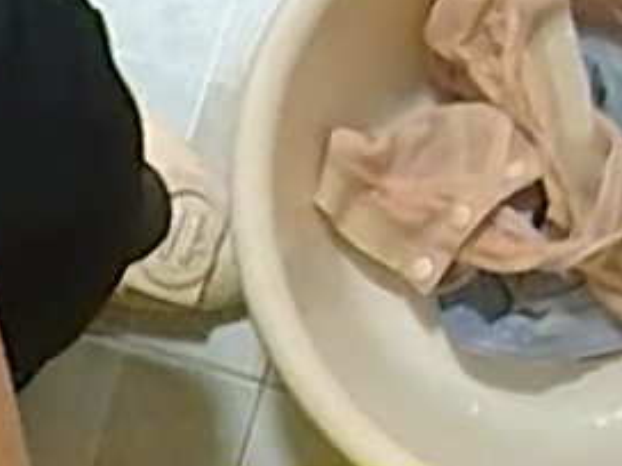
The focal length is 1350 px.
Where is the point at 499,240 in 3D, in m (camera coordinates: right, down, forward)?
(0.092, 0.004, 0.654)

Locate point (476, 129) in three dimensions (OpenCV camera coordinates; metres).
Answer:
(0.084, -0.053, 0.678)

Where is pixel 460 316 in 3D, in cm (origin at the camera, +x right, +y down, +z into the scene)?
(7.8, 4.3, 69.8)

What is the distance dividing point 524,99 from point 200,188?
0.173m

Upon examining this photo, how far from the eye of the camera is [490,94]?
67.6 centimetres

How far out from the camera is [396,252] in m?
0.683

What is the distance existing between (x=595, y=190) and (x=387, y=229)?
0.358 feet

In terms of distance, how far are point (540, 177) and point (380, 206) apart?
0.290ft

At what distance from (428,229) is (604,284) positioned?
0.302 feet

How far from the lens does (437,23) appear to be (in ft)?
2.217

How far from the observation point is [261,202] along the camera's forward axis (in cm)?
61.4

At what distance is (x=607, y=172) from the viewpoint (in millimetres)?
643

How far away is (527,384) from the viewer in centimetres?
70.6

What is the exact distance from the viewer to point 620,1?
691 mm

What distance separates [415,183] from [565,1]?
0.121 meters

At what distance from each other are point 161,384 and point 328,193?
142 mm

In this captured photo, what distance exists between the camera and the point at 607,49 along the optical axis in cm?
68.8

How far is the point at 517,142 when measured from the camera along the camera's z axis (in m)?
0.665
